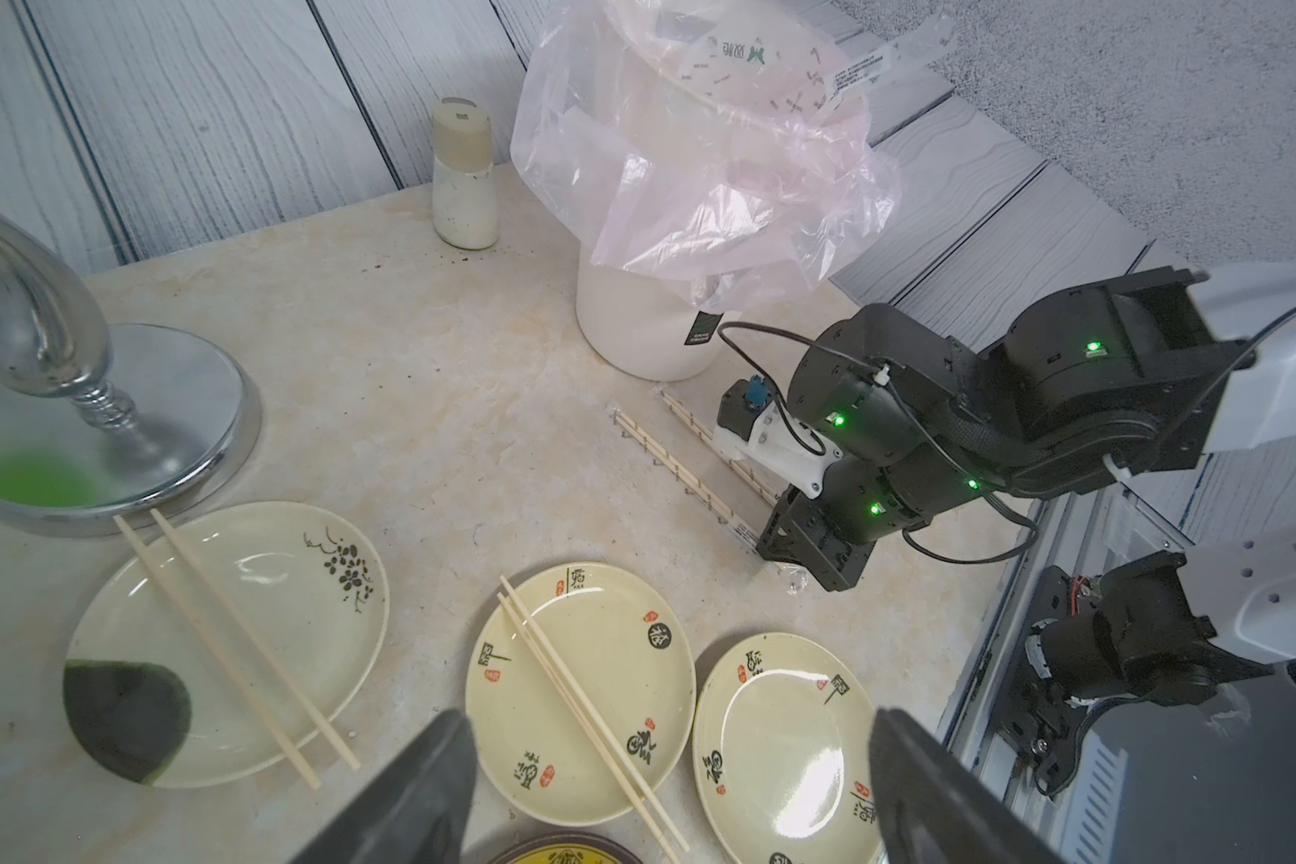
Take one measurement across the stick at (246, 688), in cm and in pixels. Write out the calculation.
True size ≈ 19.2 cm
Endpoints: (115, 516), (320, 786)
Size in the image = sqrt((320 - 115)^2 + (786 - 516)^2) = 339 px
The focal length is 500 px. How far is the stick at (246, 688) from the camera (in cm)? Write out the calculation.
Distance from the camera = focal length * true size / size in the image = 500 * 19.2 / 339 = 28.3 cm
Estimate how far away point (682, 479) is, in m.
0.44
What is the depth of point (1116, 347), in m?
0.21
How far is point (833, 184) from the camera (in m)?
0.31
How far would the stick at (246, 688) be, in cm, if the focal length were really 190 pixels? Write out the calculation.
Distance from the camera = focal length * true size / size in the image = 190 * 19.2 / 339 = 10.8 cm
